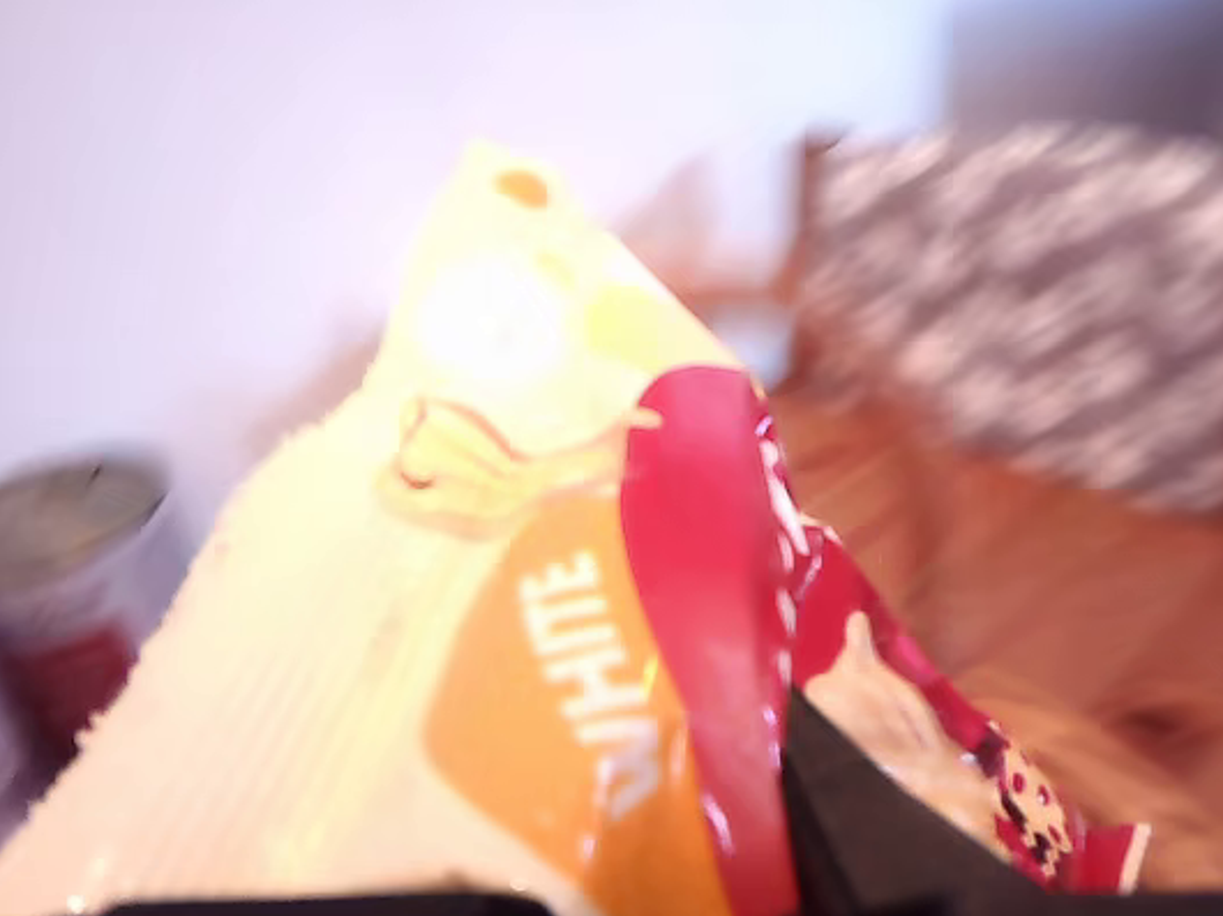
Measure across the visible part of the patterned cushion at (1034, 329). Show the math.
Actual span: about 18.5 cm
Endpoints: (1004, 457), (1084, 125)
Span in pixels = sqrt((1084 - 1004)^2 + (457 - 125)^2) = 342 px
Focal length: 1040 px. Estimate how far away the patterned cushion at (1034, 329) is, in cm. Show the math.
Depth = focal length * actual span / span in pixels = 1040 * 18.5 / 342 = 56.3 cm
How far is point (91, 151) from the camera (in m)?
0.460
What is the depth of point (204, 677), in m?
0.091
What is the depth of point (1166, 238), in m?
0.506
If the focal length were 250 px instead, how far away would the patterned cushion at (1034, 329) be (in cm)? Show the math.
Depth = focal length * actual span / span in pixels = 250 * 18.5 / 342 = 13.5 cm
